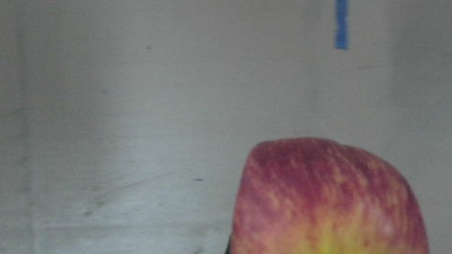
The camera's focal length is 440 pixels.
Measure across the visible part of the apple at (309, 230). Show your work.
Physical span: about 5.3 cm
Endpoints: (232, 230), (424, 230)
Span in pixels = 424 - 232 = 192 px
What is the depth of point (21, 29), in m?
0.343
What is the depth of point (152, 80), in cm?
35.0
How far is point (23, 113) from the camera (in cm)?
34.8
